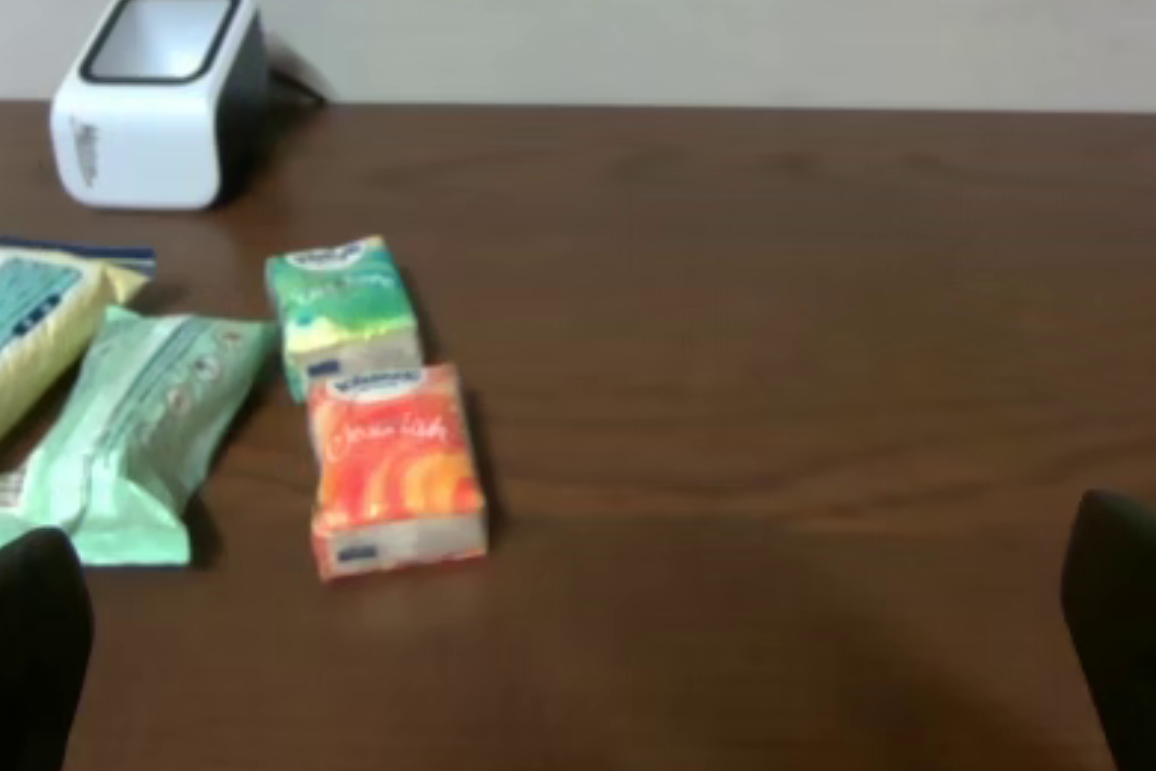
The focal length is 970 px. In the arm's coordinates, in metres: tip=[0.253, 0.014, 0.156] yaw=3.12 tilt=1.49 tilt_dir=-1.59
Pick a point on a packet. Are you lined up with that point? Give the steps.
Packet: pixel (398, 517)
Spot straight below the gripper: below the image
Offset right in the image ≈ -0.048 m
Offset up in the image ≈ 0.145 m
Image right, in the arm's axes = (cos(yaw), sin(yaw)) = (cos(3.12), sin(3.12)) = (-1.000, 0.022)
Image up, in the arm's axes = (-sin(yaw), cos(yaw)) = (-0.022, -1.000)
Move = offset right * image right + offset up * image up = -0.048 * (-1.000, 0.022) + 0.145 * (-0.022, -1.000) = (0.045, -0.146) m
Goal = tip + move = (0.253, 0.014) + (0.045, -0.146) = (0.298, -0.132) m
Distance to move = sqrt(0.045^2 + (-0.146)^2) = 0.153 m
Lined up (within 0.02 m)? 0.153 >= 0.02, so no
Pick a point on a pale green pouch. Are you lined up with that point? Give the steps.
Pale green pouch: pixel (108, 478)
Spot straight below the gripper: below the image
Offset right in the image ≈ -0.137 m
Offset up in the image ≈ 0.152 m
Image right, in the arm's axes = (cos(yaw), sin(yaw)) = (cos(3.12), sin(3.12)) = (-1.000, 0.022)
Image up, in the arm's axes = (-sin(yaw), cos(yaw)) = (-0.022, -1.000)
Move = offset right * image right + offset up * image up = -0.137 * (-1.000, 0.022) + 0.152 * (-0.022, -1.000) = (0.134, -0.155) m
Goal = tip + move = (0.253, 0.014) + (0.134, -0.155) = (0.387, -0.141) m
Distance to move = sqrt(0.134^2 + (-0.155)^2) = 0.205 m
Lined up (within 0.02 m)? 0.205 >= 0.02, so no
